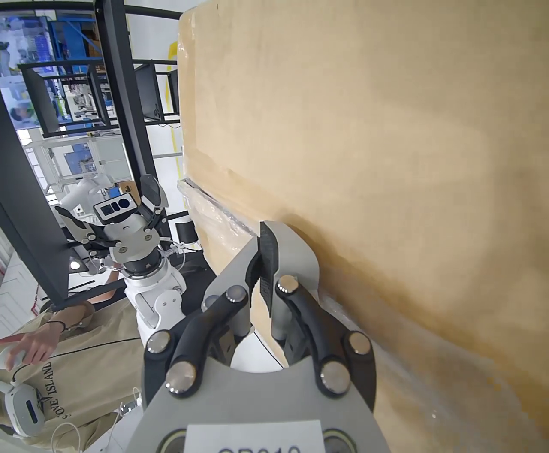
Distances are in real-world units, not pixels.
Going straight from the point at (104, 238) to the point at (137, 304) covers 164 millimetres.
Of the point at (133, 256) and the point at (128, 53), the more distant from the viewpoint is the point at (128, 53).
From the viewpoint of this photo, the point at (111, 354) is 751 millimetres away.
When the point at (300, 385) and the point at (104, 238) are compared by distance to the camera, the closer is the point at (300, 385).
The distance from the camera to the point at (42, 281) comes out to 503 millimetres.
The camera sees the point at (137, 304) at a depth of 380 millimetres.
Between the point at (111, 354) and the point at (133, 256), the distance is 710 millimetres.
